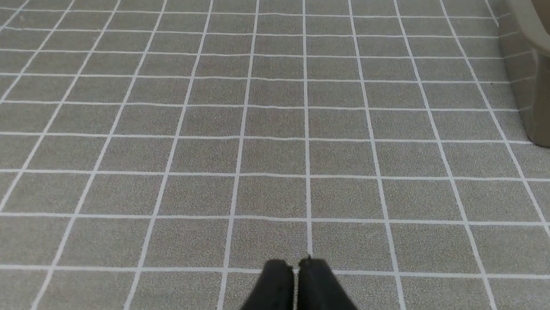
Operator: Depth-wise, which is further back, point (210, 129) or point (273, 4)?
Robot: Farther: point (273, 4)
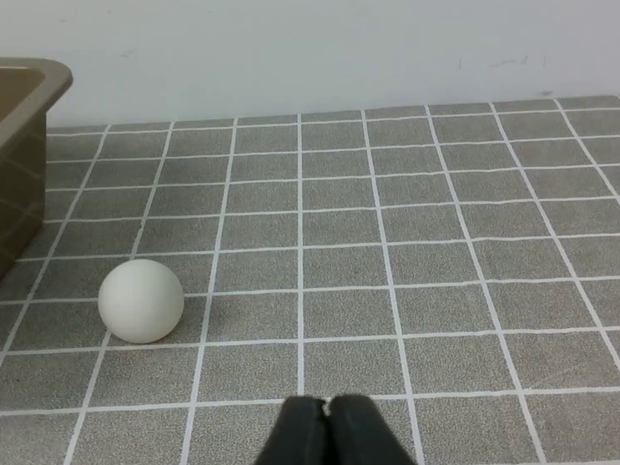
Operator: Depth-wise, which is further back, point (28, 435) or point (273, 67)?
Robot: Farther: point (273, 67)
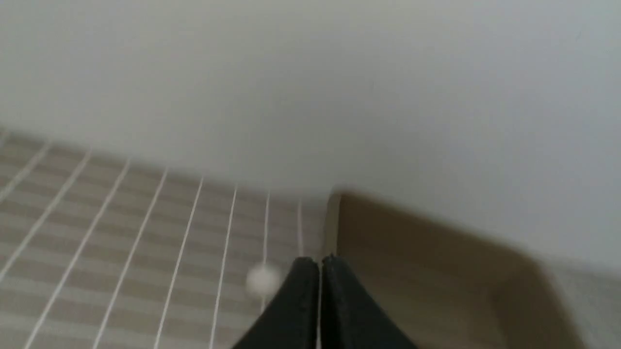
Operator: Depth-wise, which is further back, point (588, 333) or point (224, 306)?
Robot: Farther: point (588, 333)
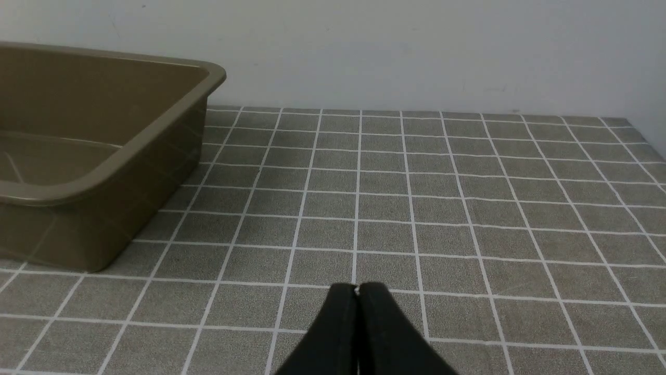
Operator: Depth-wise, which is further back, point (647, 244) or point (75, 205)?
Robot: Farther: point (647, 244)
